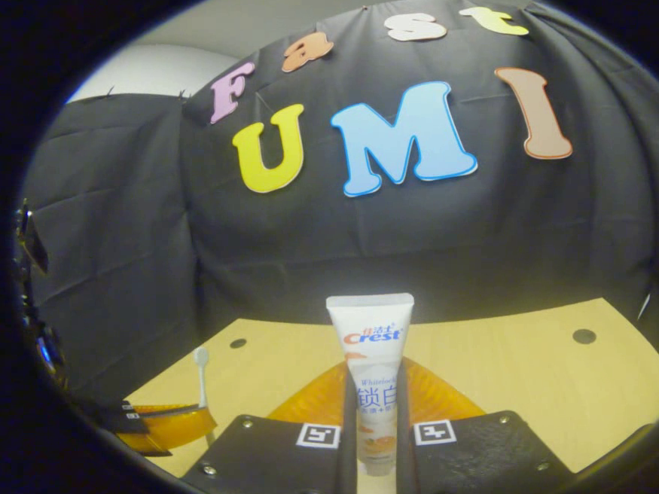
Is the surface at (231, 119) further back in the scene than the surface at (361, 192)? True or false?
true
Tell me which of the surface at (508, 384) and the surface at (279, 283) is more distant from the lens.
surface at (279, 283)
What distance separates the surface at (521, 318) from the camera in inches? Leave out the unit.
15.3
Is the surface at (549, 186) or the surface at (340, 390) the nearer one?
surface at (340, 390)
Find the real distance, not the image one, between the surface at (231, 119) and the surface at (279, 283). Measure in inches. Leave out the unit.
28.3
